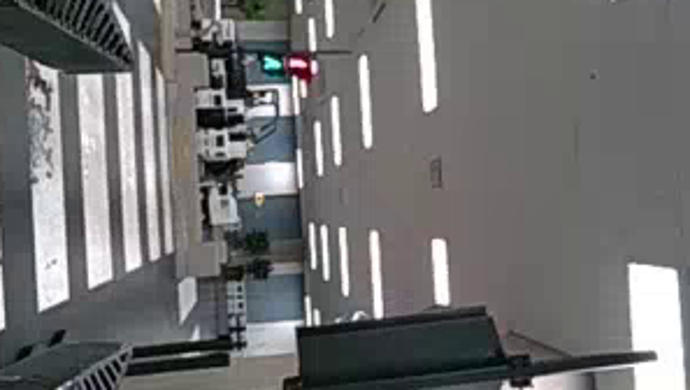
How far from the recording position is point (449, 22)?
3934 millimetres

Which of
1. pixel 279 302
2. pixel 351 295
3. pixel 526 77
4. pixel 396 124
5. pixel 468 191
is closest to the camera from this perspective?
pixel 526 77

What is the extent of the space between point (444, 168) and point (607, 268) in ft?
6.319

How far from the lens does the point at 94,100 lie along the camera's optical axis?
3193mm

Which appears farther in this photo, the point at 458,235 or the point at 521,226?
the point at 458,235

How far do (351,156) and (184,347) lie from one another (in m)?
5.218

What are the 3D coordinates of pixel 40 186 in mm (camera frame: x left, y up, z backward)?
(1435, 39, -2271)

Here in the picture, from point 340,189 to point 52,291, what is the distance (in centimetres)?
630.7

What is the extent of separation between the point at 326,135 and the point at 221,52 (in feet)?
8.161

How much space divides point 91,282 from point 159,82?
10.730 ft

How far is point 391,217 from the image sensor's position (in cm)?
573.1

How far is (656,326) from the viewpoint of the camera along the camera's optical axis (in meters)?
2.112

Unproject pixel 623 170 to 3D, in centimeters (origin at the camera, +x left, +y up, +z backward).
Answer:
(-120.9, 10.5, -226.7)

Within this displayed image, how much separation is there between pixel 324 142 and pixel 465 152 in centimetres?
582.8

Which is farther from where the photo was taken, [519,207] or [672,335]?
[519,207]

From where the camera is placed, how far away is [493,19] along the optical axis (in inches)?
129.65

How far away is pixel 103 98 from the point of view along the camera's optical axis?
11.156 ft

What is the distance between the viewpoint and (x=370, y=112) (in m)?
6.352

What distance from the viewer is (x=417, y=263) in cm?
501.1

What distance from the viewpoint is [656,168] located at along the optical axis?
2089mm

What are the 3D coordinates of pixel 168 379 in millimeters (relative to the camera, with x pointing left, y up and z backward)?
(858, -897, -2360)

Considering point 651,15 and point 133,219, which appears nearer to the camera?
point 651,15

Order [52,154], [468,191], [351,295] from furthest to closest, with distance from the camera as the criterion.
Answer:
[351,295] → [468,191] → [52,154]
